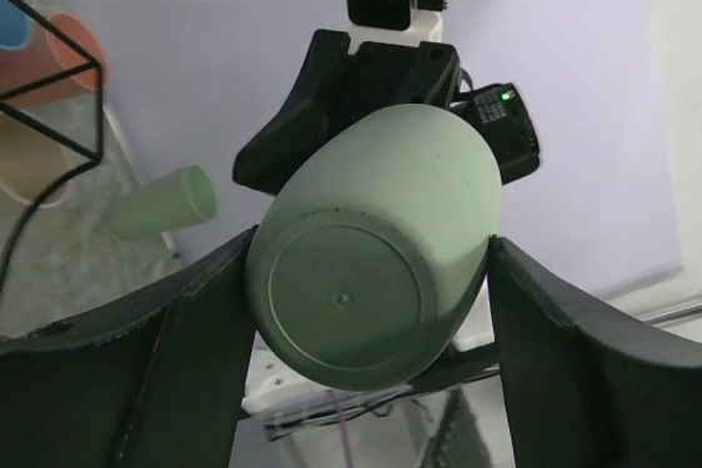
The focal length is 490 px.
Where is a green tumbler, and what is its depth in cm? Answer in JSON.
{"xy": [179, 200], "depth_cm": 65.5}
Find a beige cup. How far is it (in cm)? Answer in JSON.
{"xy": [34, 160], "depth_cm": 44.4}
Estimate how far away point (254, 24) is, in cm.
77.5
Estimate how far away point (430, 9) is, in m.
0.293
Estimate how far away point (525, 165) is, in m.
0.357
